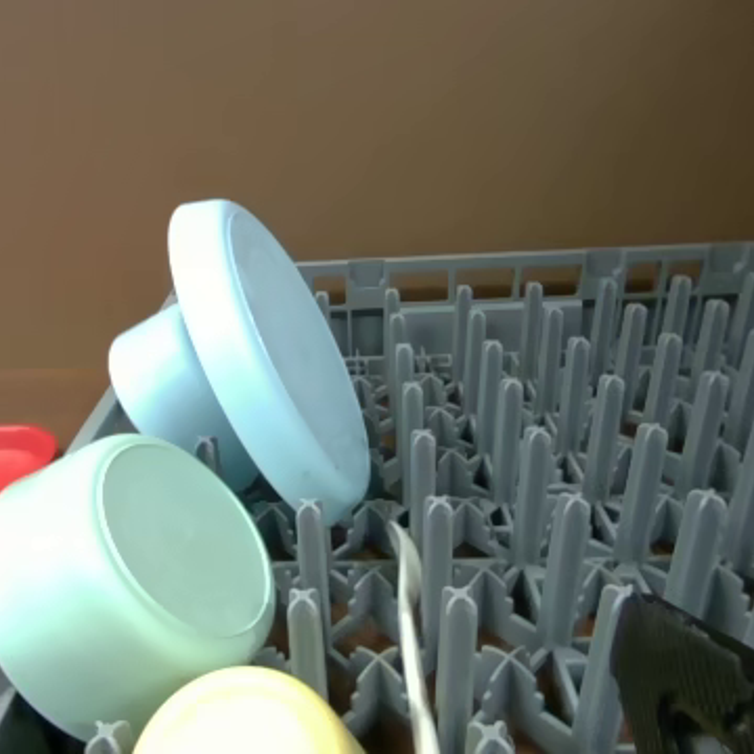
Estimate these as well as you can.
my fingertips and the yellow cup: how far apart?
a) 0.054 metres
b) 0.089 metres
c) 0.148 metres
b

